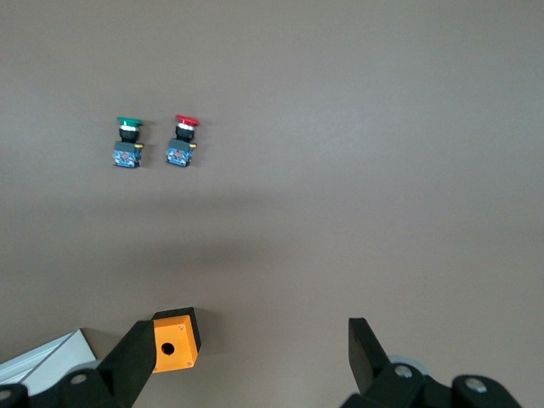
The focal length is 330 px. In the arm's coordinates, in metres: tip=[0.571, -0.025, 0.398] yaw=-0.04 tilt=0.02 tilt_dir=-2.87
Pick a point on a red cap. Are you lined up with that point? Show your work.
Red cap: pixel (188, 121)
Spot straight below the gripper: (270, 211)
Offset right in the image ≈ -0.127 m
Offset up in the image ≈ 0.148 m
Image right, in the arm's axes = (cos(yaw), sin(yaw)) = (cos(-0.04), sin(-0.04)) = (0.999, -0.040)
Image up, in the arm's axes = (-sin(yaw), cos(yaw)) = (0.040, 0.999)
Move = offset right × image right + offset up × image up = -0.127 × (0.999, -0.040) + 0.148 × (0.040, 0.999) = (-0.121, 0.153) m
New position = tip + move = (0.571, -0.025) + (-0.121, 0.153) = (0.450, 0.128) m
Distance to move = √((-0.121)² + 0.153²) = 0.195 m
Lined up (within 0.02 m)? 0.195 ≥ 0.02, so no
